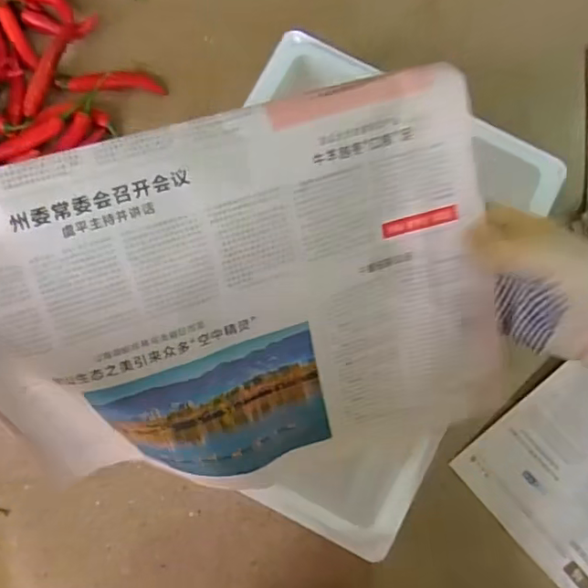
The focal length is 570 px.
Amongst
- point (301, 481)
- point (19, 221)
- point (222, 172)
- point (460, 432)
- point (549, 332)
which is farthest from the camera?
point (460, 432)

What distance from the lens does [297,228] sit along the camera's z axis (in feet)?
1.286

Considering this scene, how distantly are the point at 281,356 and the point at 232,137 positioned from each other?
0.153 metres

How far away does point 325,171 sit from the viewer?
0.396 metres

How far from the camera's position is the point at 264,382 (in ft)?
1.349

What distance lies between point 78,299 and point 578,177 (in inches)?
23.49

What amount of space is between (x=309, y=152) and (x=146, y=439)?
23.0 centimetres

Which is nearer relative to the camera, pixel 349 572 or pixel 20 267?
pixel 20 267

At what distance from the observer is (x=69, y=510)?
57.5cm

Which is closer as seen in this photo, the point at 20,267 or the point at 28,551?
the point at 20,267

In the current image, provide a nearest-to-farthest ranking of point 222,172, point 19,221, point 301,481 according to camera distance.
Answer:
1. point 19,221
2. point 222,172
3. point 301,481

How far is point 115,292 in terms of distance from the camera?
357 millimetres

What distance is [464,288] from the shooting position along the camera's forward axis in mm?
429

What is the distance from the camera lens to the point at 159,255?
36.4cm

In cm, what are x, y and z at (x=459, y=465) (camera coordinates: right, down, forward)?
(18.0, 18.7, 62.2)

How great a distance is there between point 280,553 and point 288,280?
0.341 m

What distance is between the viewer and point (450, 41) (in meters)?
0.723

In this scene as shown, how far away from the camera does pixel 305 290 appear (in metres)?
0.402

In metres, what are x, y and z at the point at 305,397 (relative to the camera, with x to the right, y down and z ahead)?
(0.008, 0.078, 0.427)

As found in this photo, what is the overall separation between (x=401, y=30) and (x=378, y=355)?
46.8 centimetres

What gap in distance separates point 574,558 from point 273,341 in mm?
434

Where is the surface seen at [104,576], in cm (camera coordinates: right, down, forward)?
(-20.0, 29.7, 56.7)
